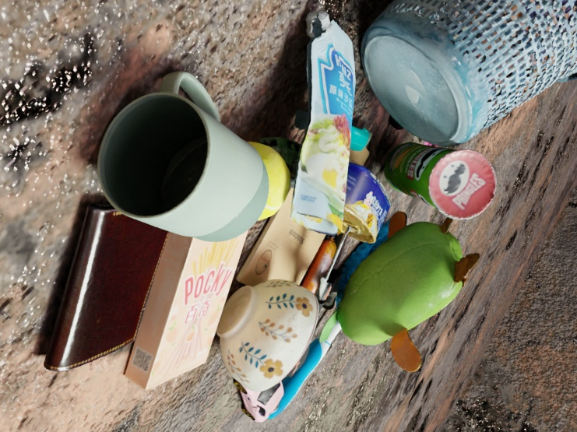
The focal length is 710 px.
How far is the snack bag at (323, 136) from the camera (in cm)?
63.8
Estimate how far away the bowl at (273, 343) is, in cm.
69.8
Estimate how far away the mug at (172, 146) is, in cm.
50.0
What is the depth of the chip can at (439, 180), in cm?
83.0
